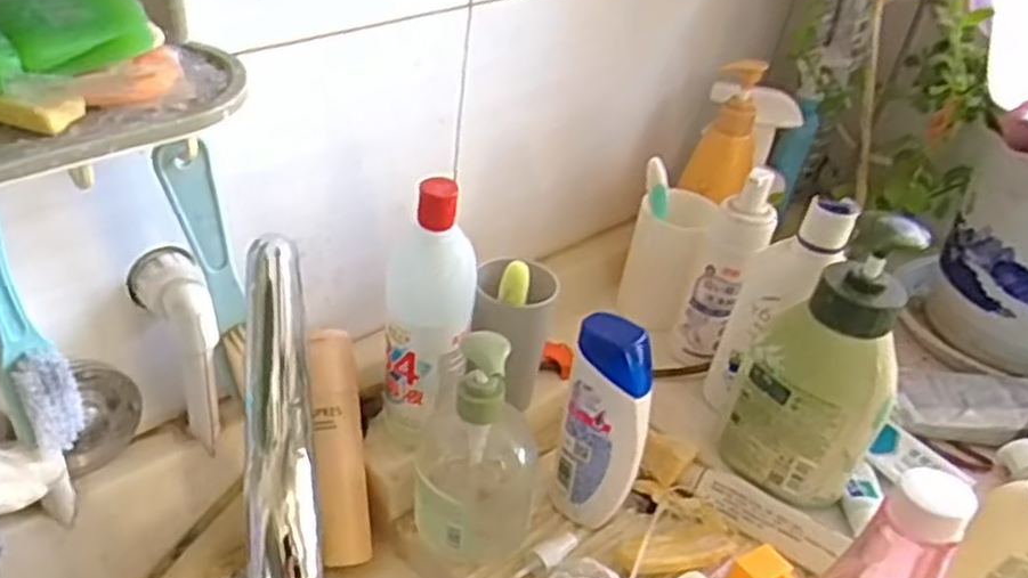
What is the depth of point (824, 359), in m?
0.528
